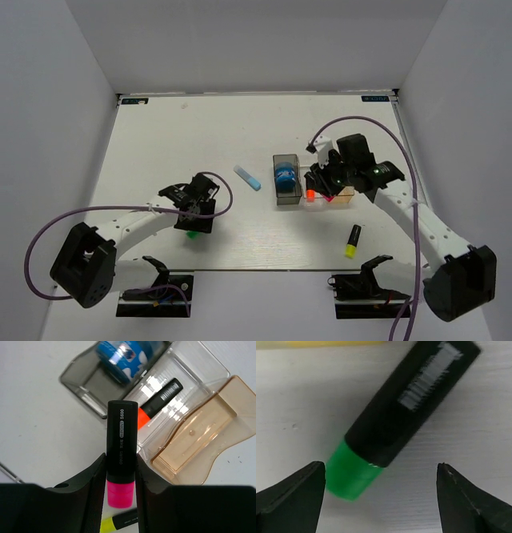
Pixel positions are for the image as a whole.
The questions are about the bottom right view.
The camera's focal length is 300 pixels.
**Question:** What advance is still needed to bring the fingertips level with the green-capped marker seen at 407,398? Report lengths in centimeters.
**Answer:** About 1.6 cm

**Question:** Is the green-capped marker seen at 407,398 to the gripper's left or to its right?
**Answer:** Right

